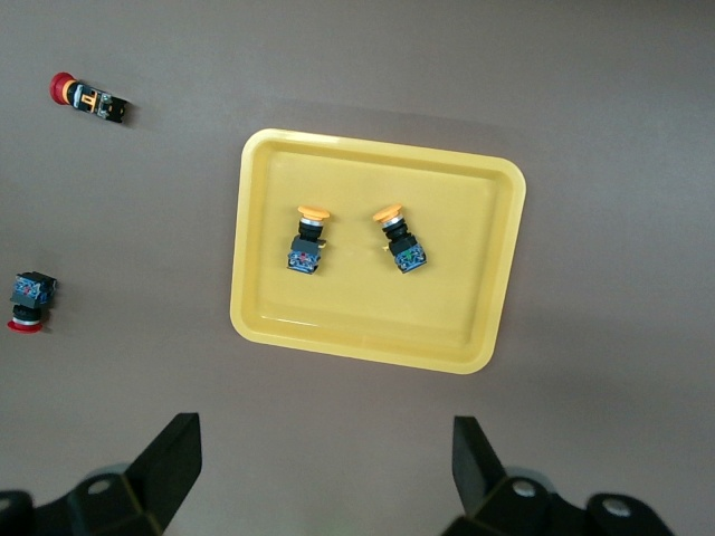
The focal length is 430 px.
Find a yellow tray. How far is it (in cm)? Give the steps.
Pixel: (430, 317)
Opposite edges: (236, 232), (508, 269)
Size in pixels = sqrt((508 - 236)^2 + (269 - 232)^2) = 275 px
Physical size ≈ 33.3 cm
Distance = focal length * physical size / size in pixels = 430 * 33.3 / 275 = 52.1 cm
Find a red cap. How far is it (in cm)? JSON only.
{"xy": [60, 78], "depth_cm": 50.8}
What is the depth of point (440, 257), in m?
0.543
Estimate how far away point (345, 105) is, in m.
0.517
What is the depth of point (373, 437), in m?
0.598
